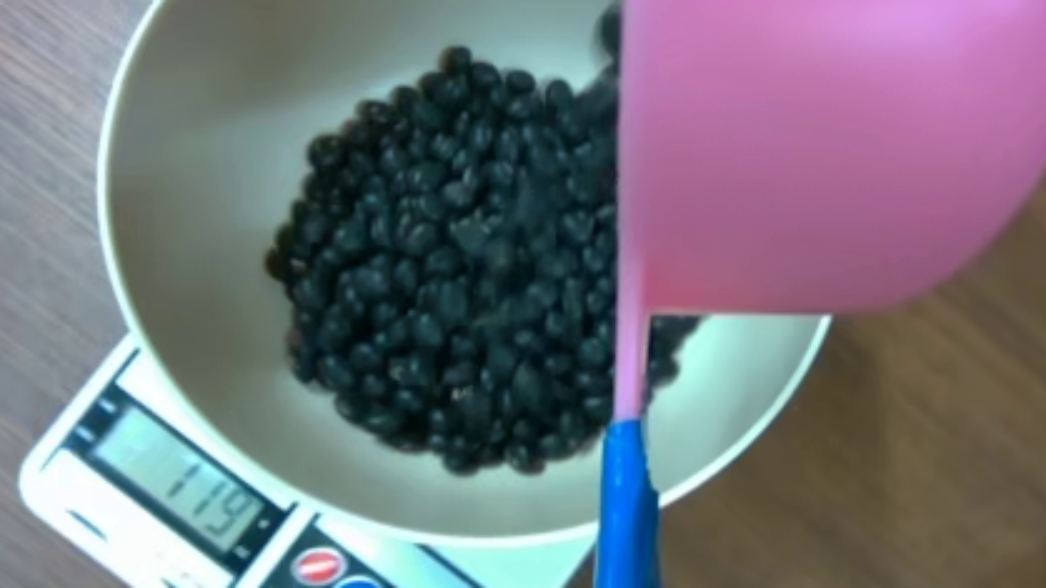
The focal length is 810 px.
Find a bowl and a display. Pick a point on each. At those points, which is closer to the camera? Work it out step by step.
Bowl: pixel (309, 13), depth ≈ 20.9 cm
Display: pixel (186, 484), depth ≈ 24.2 cm
Depths: 20.9 < 24.2
Closer: bowl
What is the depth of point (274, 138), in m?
0.220
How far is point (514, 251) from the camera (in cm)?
22.8
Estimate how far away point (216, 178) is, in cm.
20.4
